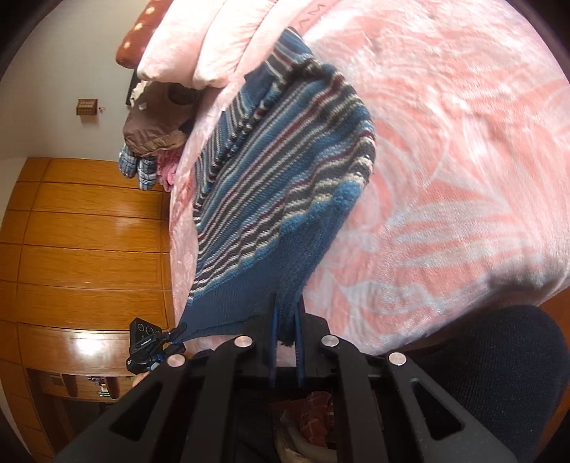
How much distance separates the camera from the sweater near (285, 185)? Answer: around 11.2 inches
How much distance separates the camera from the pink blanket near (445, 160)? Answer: around 5.2 inches
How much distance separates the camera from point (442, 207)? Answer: around 5.3 inches
